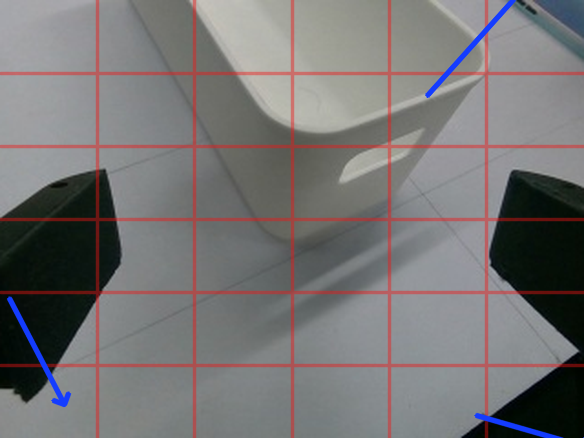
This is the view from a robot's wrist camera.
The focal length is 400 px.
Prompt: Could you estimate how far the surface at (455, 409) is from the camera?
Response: ~17.8cm.

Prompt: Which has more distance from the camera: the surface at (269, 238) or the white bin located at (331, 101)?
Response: The white bin located at (331, 101).

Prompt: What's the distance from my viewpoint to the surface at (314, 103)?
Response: ~26.1cm.

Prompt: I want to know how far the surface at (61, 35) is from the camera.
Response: ~27.5cm.

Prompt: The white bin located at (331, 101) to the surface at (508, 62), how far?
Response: ~15.0cm.

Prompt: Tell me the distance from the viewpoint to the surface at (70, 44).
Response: ~27.1cm.

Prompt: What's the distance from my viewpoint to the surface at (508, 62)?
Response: ~30.3cm.

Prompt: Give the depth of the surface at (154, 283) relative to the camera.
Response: ~19.3cm.

